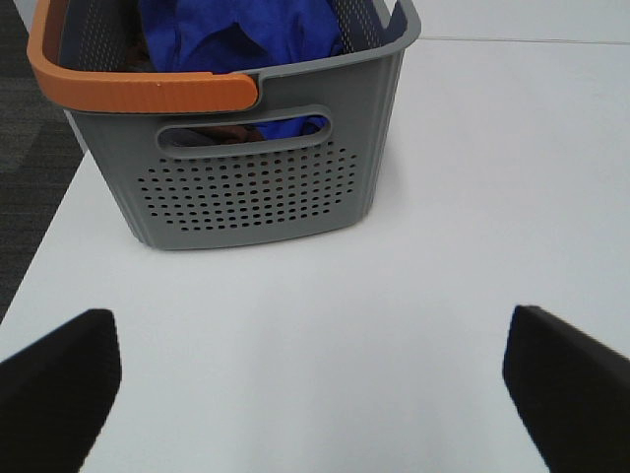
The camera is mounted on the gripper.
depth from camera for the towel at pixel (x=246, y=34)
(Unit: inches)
Around 18.4 in.

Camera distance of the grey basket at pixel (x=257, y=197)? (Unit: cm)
Around 39.1 cm.

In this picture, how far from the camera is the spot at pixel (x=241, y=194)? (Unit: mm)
Around 385 mm.

